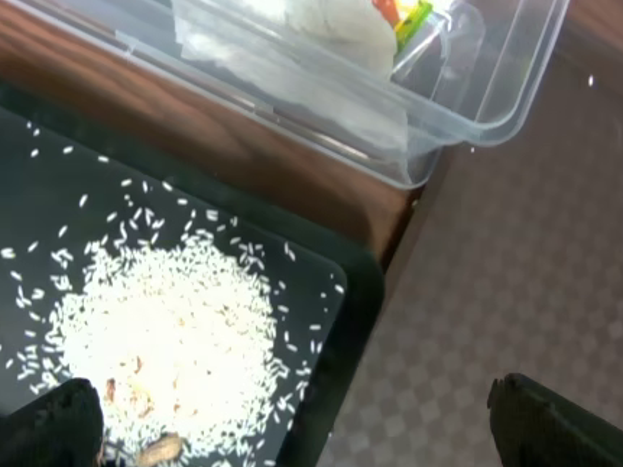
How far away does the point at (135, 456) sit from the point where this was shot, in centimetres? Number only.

26.3

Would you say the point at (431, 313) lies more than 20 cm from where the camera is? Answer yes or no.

Yes

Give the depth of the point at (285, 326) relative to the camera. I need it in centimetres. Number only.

29.0

